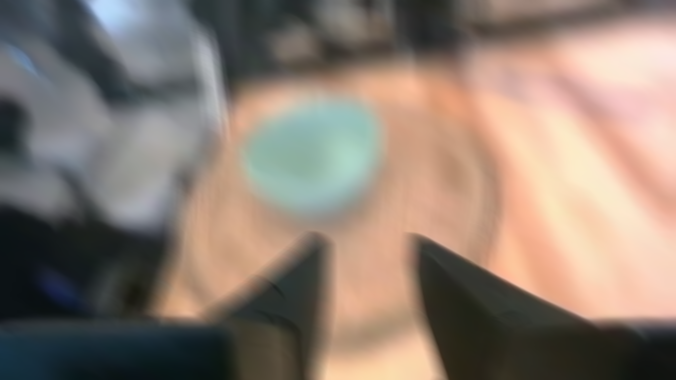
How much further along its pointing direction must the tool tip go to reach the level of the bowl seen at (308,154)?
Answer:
around 31.4 centimetres
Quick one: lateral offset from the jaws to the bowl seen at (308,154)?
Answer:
left 4.8 centimetres
